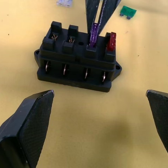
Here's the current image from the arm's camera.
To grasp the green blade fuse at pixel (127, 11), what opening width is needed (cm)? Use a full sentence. Measured across, the green blade fuse at pixel (127, 11) comes to 1.2 cm.
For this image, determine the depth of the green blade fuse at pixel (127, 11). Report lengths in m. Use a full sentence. Seen from the camera, the green blade fuse at pixel (127, 11) lies at a depth of 0.186 m.
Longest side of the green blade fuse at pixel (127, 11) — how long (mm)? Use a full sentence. Physically, the green blade fuse at pixel (127, 11) is about 19 mm in length.
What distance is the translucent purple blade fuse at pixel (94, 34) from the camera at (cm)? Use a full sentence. The range from the camera to the translucent purple blade fuse at pixel (94, 34) is 11.5 cm.
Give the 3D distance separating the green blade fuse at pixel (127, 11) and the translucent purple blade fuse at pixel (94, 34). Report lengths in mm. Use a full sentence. Measured point to point, the green blade fuse at pixel (127, 11) and the translucent purple blade fuse at pixel (94, 34) are 103 mm apart.
